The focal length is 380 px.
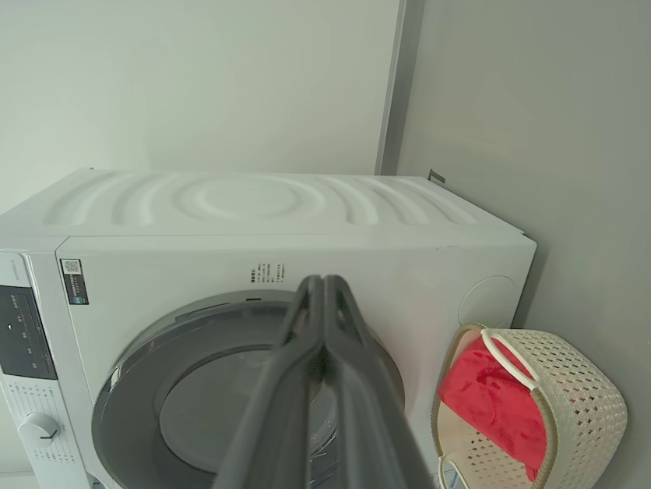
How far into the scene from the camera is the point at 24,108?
0.895m

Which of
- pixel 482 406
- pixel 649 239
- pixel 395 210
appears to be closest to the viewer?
pixel 649 239

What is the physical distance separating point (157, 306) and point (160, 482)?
0.304 m

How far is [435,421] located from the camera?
0.628m

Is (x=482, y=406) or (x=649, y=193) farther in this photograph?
(x=482, y=406)

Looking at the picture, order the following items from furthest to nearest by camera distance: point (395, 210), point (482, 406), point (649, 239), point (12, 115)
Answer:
point (12, 115) > point (395, 210) > point (482, 406) > point (649, 239)

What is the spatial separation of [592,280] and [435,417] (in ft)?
1.044

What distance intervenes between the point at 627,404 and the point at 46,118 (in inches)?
49.34

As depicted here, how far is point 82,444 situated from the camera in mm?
527

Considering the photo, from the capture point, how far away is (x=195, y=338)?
1.566 feet

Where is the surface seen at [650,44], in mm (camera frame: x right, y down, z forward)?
(353, -217, 430)

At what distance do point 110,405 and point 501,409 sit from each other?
52.9 cm

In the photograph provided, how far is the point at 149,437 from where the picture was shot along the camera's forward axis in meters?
0.519

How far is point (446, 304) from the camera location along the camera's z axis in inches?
21.85

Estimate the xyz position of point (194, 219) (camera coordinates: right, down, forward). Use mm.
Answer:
(-187, -36, 538)

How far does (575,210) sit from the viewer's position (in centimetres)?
54.1

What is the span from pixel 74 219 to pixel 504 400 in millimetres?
644

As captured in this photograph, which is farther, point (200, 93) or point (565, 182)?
point (200, 93)

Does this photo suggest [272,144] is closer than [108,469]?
No

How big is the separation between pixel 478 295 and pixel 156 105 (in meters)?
0.854

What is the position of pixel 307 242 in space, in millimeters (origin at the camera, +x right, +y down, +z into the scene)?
(-25, -2, 503)

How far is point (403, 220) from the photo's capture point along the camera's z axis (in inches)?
24.49

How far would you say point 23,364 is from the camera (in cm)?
47.2
